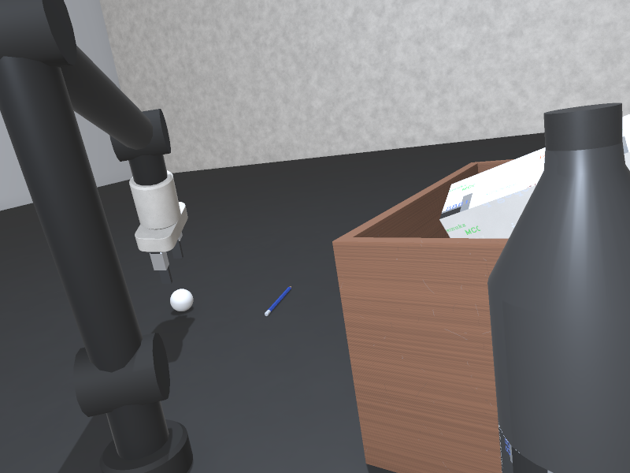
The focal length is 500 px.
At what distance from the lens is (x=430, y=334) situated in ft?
1.312

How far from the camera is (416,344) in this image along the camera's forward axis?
41.0cm

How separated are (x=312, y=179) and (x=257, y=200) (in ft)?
1.578

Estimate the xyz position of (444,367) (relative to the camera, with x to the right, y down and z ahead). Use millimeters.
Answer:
(103, 104, 401)

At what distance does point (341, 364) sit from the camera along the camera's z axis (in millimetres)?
670

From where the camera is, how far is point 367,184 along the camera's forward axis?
6.977 feet

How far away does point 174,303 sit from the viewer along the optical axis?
3.093 feet

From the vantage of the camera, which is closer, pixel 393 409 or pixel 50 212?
pixel 50 212

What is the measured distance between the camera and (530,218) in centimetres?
22.6

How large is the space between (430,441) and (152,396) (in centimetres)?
25.3

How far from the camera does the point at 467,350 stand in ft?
1.267

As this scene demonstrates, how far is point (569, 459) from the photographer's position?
22.0 cm

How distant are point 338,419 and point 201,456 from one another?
14.9cm

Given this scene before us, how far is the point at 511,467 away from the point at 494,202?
0.844 ft

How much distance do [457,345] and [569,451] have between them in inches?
6.72

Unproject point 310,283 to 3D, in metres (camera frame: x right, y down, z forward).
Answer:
(-0.009, 0.094, 1.006)

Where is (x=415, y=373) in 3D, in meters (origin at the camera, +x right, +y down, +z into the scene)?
(0.083, 0.113, 0.418)

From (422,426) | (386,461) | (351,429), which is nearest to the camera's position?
(422,426)

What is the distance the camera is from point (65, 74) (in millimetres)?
425

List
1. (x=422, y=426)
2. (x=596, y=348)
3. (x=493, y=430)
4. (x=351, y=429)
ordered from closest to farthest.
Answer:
(x=596, y=348) < (x=493, y=430) < (x=422, y=426) < (x=351, y=429)

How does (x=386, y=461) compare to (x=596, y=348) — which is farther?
(x=386, y=461)

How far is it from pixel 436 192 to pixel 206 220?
1.402 meters

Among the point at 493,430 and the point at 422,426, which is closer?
the point at 493,430
